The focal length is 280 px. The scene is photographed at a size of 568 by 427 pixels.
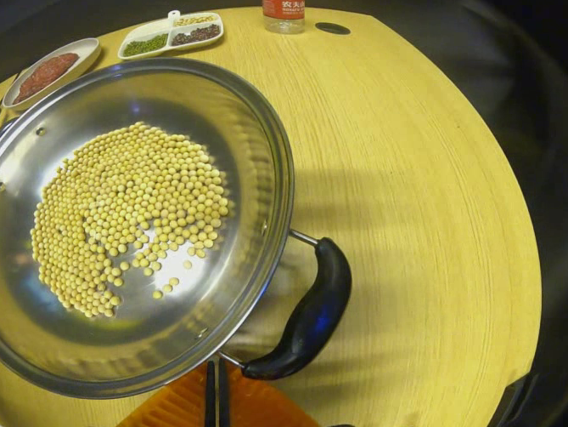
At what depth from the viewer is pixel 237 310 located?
0.10 meters

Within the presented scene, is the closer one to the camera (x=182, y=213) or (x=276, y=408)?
(x=276, y=408)

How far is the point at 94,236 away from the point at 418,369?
0.27 m

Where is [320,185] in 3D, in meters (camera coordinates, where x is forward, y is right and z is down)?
(0.214, 0.030, -0.026)

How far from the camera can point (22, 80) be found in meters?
0.27

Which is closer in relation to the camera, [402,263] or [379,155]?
[402,263]

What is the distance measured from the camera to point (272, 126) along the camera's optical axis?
0.14 meters

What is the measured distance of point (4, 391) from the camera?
0.10 m

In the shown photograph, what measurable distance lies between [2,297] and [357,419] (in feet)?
0.97

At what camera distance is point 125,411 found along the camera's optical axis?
0.12 metres

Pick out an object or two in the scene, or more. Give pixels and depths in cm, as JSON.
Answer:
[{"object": "steel pot", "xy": [125, 226], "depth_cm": 16.9}, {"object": "wooden table", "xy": [430, 192], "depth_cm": 22.3}]

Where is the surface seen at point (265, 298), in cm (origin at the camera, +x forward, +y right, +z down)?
(17.1, -1.1, 6.3)

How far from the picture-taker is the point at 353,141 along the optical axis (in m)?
0.24

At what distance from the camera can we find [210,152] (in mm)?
189

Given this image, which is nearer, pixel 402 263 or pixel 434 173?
pixel 402 263

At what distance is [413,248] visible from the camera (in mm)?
197

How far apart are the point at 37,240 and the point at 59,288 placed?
0.187 feet

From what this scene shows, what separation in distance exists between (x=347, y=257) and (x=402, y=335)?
0.258 ft
